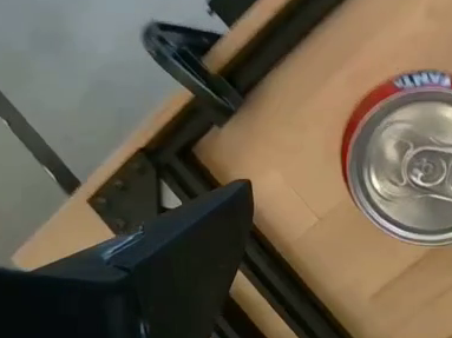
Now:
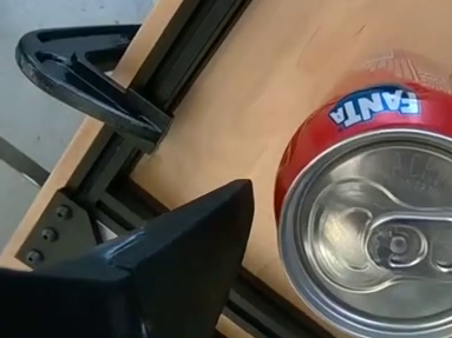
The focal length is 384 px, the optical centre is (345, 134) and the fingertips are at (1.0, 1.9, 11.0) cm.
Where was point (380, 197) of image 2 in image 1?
[418, 135]
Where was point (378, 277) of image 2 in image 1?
[411, 192]
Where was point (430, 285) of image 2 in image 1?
[445, 203]
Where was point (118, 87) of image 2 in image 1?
[209, 71]
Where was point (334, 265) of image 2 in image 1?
[381, 181]
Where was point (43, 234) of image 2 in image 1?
[116, 185]
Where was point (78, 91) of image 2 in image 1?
[182, 67]
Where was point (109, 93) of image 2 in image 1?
[200, 74]
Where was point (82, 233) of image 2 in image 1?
[147, 189]
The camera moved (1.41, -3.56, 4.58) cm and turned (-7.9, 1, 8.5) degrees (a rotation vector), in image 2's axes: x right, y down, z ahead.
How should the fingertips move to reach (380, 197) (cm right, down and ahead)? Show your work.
Same point in image 1: (418, 135)
Lens distortion: small
With the camera's turn undone = (418, 135) rotated by (7.9, -1, -8.5) degrees = (407, 72)
Parallax in y = 72 - 197 = -125 px
Pixels from centre = 72 - 134 = -62 px
Depth = (focal length × move down - pixels from centre × move ahead) / parallax = (384 × (-3.56) - (-62) × 4.58) / (-125) = (-1367.04 - (-283.96)) / (-125) = -1083.08 / (-125) = 8.7 cm
Right of the camera = (x - centre x) × depth / focal length = (380 - 345) × 8.7 / 384 = 0.8 cm
Down from the camera = (y - centre y) × depth / focal length = (197 - 134) × 8.7 / 384 = 1.4 cm
From the fingertips = (right, down, depth) - fingertips = (0.8, 1.4, 8.7) - (1.0, 1.9, 11.0) = (-0.2, -0.5, -2.3) cm
If I closed now, would that point be between the fingertips? maybe
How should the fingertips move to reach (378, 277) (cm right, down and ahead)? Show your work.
Same point in image 1: (411, 192)
Lens distortion: small
With the camera's turn undone = (411, 192) rotated by (7.9, -1, -8.5) degrees = (407, 129)
Parallax in y = 129 - 277 = -148 px
Pixels from centre = 129 - 134 = -5 px
Depth = (focal length × move down - pixels from centre × move ahead) / parallax = (384 × (-3.56) - (-5) × 4.58) / (-148) = (-1367.04 - (-22.9)) / (-148) = -1344.14 / (-148) = 9.1 cm
Right of the camera = (x - centre x) × depth / focal length = (378 - 345) × 9.1 / 384 = 0.8 cm
Down from the camera = (y - centre y) × depth / focal length = (277 - 134) × 9.1 / 384 = 3.4 cm
From the fingertips = (right, down, depth) - fingertips = (0.8, 3.4, 9.1) - (1.0, 1.9, 11.0) = (-0.2, 1.5, -1.9) cm
If I closed now, would that point be between the fingertips? yes
